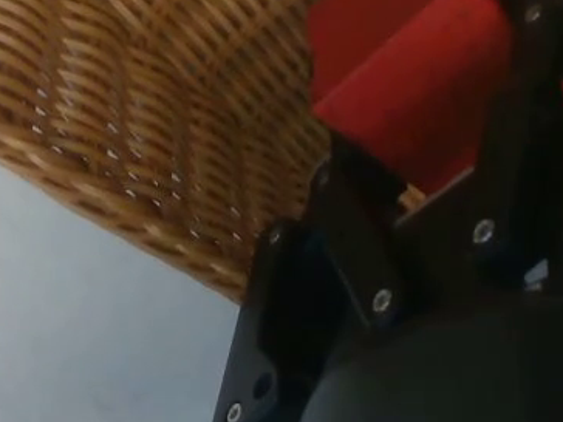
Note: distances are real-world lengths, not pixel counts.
Straight-line distance, pixel [105, 394] to pixel [195, 334]? Tell me briefly.
roughly 5 cm
Quick one: pixel [119, 404] or pixel [212, 28], which is farther out from the camera? Tell me briefly.
Pixel [119, 404] is deeper.
From where this photo was taken, how far away is pixel [44, 283]? Tell me briefly.
36 cm from the camera.
Depth estimate for pixel [109, 292], please. Tell me briefly.
Pixel [109, 292] sits about 37 cm away.
Compute the norm of the vector from pixel [119, 404] to pixel [212, 28]. Tell me briefly.
20 cm or so.
Compute the depth of pixel [82, 265] in camera coordinates. Tell me briefly.
The depth is 36 cm.
Work out how far pixel [105, 394] is from the camera's viewpoint. Tell me briefly.
Its depth is about 41 cm.
